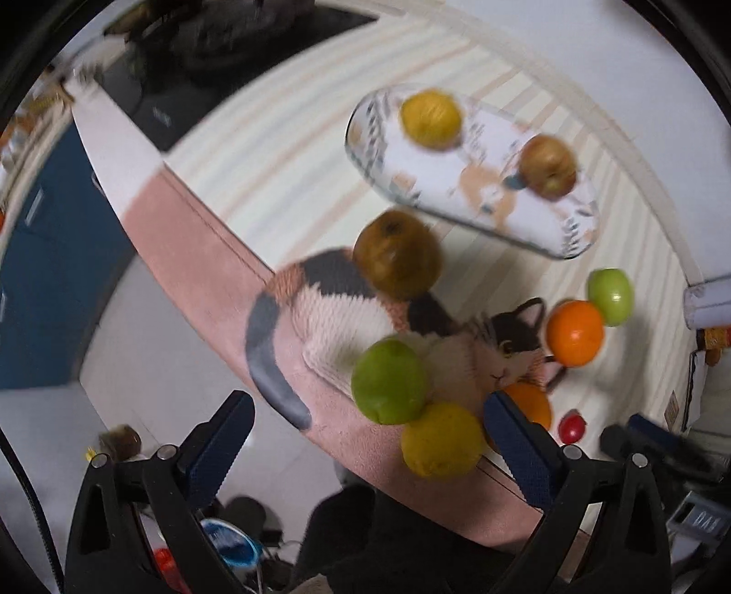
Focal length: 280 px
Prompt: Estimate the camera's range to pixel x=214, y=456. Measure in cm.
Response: That's 6.9 centimeters.

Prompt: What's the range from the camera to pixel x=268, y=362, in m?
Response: It's 0.223 meters away.

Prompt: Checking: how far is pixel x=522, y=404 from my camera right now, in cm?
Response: Its depth is about 18.4 centimeters.

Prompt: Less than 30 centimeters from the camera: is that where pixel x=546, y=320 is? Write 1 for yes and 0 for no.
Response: 1

